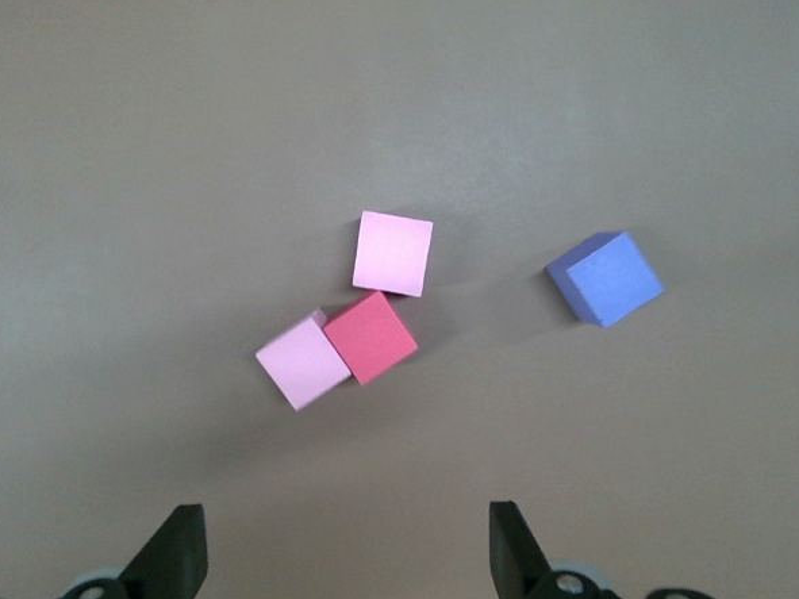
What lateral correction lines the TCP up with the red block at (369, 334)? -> 0.3cm to the right
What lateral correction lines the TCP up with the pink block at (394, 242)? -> 2.3cm to the right
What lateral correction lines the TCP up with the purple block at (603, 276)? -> 19.7cm to the right
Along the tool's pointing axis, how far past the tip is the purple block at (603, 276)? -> ~27.7cm
